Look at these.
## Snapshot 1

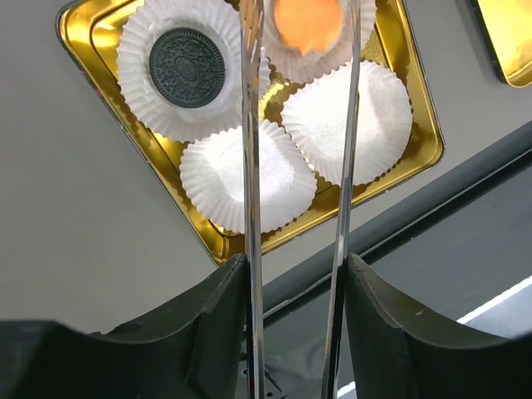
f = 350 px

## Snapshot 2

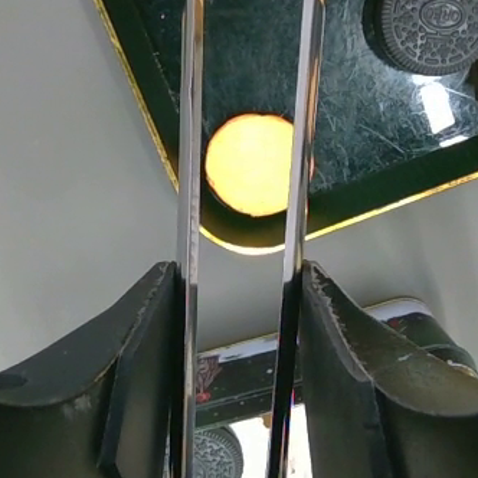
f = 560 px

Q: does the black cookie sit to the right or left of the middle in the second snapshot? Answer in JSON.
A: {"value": "right"}
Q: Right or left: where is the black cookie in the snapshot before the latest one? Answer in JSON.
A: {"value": "left"}
